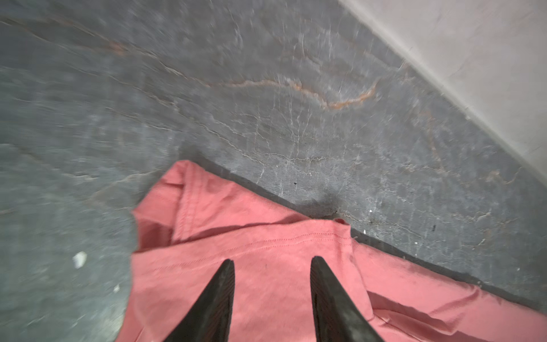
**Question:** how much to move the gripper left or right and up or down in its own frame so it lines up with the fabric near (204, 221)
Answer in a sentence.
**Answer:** To center the fabric near (204, 221) on the tool axis, the gripper moves 0.057 m to the left and 0.026 m down.

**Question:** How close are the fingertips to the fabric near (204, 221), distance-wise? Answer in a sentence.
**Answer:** From the fingertips, the distance to the fabric comes to 0.089 m.

